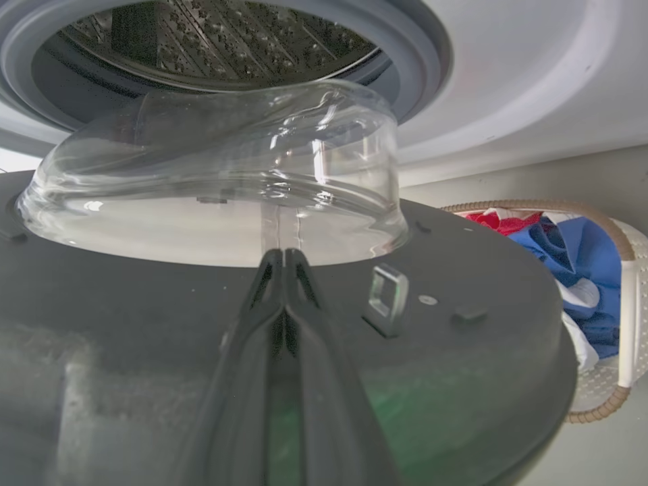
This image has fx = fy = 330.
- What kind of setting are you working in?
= A laundry area, in front of a washing machine
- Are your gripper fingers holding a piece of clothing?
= No, your gripper fingers aren't holding any clothing.
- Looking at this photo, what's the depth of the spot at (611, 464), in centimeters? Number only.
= 49
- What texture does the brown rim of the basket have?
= A twisted, rope-like texture
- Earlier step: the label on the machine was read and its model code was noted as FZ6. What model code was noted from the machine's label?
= FZ6
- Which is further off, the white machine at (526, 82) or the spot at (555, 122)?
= spot at (555, 122)
